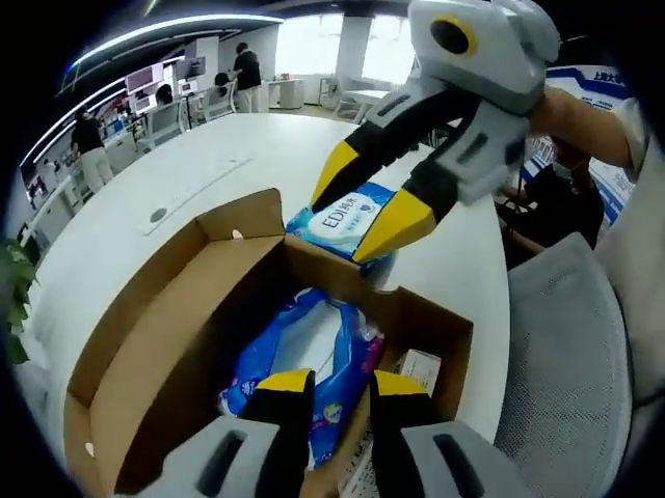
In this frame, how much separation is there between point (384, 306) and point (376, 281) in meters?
0.101

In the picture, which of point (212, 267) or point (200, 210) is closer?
point (212, 267)

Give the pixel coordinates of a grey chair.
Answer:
(572, 364)

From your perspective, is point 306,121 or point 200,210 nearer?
point 200,210

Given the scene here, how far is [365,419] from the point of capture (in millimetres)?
152

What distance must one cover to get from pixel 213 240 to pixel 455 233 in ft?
1.194

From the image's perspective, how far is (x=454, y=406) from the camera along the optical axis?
98mm

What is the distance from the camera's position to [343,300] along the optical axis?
168 millimetres

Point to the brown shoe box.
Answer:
[145, 332]

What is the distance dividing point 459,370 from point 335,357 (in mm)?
84

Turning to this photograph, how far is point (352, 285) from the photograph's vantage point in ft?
0.509

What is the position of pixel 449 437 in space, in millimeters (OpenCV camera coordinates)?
(33, 52, 47)

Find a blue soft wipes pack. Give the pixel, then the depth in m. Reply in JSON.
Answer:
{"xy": [307, 358], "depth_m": 0.141}

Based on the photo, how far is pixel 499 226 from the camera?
38.2cm

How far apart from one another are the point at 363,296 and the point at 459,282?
0.183m

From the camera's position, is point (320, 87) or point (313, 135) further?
point (320, 87)

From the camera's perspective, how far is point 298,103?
3338 millimetres

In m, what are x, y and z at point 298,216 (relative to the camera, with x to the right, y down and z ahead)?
(-0.052, -0.063, 0.249)

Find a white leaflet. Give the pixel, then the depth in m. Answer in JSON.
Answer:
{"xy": [416, 368], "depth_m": 0.132}

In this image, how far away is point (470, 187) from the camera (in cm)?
8.5

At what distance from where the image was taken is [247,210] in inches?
6.85
